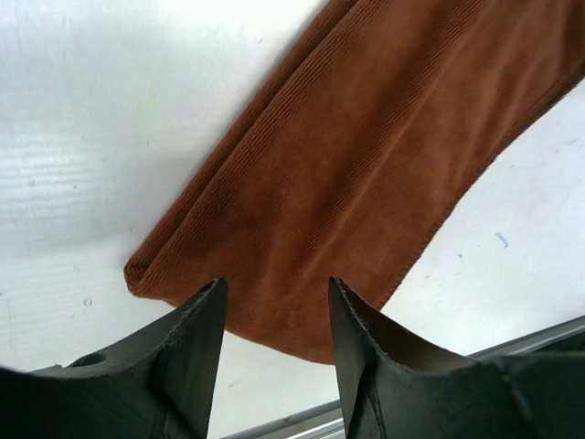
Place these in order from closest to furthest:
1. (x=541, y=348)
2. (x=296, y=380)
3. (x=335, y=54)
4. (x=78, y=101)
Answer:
1. (x=78, y=101)
2. (x=335, y=54)
3. (x=296, y=380)
4. (x=541, y=348)

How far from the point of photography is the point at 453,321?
1.055ft

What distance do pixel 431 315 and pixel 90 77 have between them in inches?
11.49

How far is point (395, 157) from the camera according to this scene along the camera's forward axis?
208 mm

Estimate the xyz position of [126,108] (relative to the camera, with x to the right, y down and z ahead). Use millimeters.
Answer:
(-74, -49, 152)

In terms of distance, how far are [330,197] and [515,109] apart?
0.445ft

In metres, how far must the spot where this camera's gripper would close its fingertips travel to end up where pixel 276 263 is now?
0.059

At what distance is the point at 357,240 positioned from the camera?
0.736 ft

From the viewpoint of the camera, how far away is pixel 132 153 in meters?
0.161

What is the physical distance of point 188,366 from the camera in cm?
8.9

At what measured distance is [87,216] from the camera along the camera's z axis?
0.165 metres

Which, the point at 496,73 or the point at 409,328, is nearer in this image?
the point at 496,73

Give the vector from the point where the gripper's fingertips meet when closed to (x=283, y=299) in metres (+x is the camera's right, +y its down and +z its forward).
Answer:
(-0.001, 0.023, 0.073)

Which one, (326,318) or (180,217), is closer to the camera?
(180,217)

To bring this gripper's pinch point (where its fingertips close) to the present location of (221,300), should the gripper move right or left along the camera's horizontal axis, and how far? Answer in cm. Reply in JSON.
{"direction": "left", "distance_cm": 2.1}

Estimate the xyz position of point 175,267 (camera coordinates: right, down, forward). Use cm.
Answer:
(-6.4, 2.3, 18.6)

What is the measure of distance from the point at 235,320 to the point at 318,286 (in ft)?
0.182

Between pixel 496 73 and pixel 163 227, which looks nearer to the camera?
pixel 163 227

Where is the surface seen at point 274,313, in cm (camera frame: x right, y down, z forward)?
(-1.5, 5.7, 22.4)

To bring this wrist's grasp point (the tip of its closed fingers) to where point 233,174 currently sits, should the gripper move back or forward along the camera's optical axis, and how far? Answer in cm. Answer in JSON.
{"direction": "forward", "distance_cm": 2.9}

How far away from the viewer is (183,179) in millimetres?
175

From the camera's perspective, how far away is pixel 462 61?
0.198 metres

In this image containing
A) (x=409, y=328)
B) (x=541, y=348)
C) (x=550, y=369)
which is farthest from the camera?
(x=541, y=348)

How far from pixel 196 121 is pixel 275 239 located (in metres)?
0.075

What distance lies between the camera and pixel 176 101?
15.8cm

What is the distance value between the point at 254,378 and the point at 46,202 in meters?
0.176

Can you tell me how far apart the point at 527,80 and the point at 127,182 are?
23.9 cm
